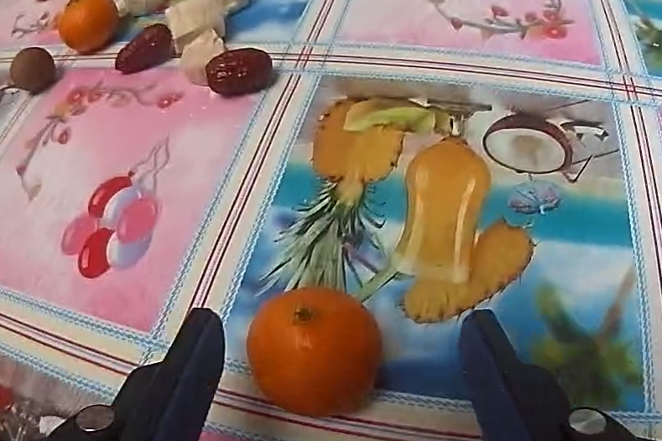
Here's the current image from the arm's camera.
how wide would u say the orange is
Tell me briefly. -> About 3.3 cm across.
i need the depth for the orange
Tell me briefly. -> 11.0 cm from the camera.
